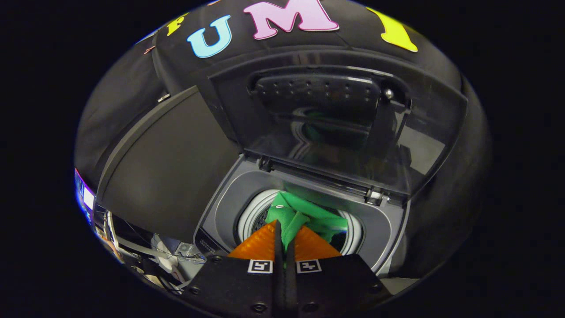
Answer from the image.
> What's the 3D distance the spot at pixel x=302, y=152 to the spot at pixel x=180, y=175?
roughly 25.5 cm
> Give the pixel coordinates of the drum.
x=254, y=214
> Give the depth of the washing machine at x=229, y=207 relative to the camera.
roughly 31.3 cm
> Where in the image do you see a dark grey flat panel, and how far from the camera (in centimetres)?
x=163, y=164, 20.5 cm
